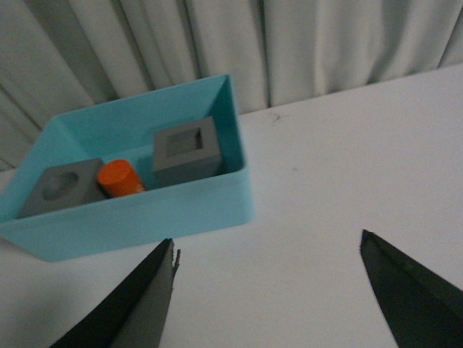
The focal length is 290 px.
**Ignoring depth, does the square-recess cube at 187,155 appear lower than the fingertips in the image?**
No.

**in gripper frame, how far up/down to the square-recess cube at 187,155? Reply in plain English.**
The gripper should go 9.3 cm down.

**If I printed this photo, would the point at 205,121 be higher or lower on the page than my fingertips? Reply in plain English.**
The point at 205,121 is higher in the photo.

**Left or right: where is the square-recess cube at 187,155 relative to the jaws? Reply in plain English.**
Looks like left.

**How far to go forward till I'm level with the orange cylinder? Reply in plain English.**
Approx. 24.6 cm.

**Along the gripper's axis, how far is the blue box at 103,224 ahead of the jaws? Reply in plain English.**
19.3 cm along the approach axis.

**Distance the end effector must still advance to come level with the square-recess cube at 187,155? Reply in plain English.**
It's 26.2 cm.

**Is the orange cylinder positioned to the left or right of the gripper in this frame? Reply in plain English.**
Hmm, left.

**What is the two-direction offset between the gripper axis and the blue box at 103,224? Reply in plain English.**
Move the gripper 16.2 cm left and 15.1 cm down.

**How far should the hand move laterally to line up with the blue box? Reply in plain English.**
Best guess: 16.2 cm left.

